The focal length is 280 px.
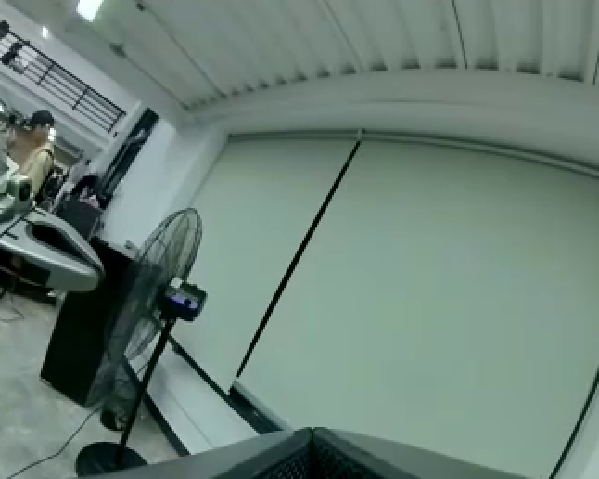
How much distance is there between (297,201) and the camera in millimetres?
2076

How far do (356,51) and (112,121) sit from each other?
7927mm

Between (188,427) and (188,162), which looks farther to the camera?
(188,162)

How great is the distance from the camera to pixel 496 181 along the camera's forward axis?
134.7cm

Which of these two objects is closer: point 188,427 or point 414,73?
point 188,427

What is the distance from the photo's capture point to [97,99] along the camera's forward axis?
6.684 m

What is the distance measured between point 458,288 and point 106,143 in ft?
29.322

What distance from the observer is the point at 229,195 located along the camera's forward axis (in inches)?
103.24

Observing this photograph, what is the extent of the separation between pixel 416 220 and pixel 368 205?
33.0 cm

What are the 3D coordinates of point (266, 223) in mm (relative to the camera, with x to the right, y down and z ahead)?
(-253, -123, 2149)

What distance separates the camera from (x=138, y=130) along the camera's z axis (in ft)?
21.606

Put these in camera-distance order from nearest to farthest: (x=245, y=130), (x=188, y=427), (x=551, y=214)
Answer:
(x=551, y=214) → (x=188, y=427) → (x=245, y=130)

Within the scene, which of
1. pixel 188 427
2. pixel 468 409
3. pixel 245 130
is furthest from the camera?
pixel 245 130

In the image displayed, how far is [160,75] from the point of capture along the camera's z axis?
3122 millimetres

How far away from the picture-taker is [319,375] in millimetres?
1383

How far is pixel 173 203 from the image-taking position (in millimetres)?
2901

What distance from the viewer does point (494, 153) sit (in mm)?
1417

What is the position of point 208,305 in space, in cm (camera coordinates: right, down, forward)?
(-72.0, 49.9, 210.6)

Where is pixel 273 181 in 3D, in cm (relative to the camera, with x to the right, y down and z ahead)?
(-21.5, -48.6, 234.8)

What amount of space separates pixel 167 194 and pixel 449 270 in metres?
2.867

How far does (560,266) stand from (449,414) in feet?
2.849

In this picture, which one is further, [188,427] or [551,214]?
[188,427]

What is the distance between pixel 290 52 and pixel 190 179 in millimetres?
1621
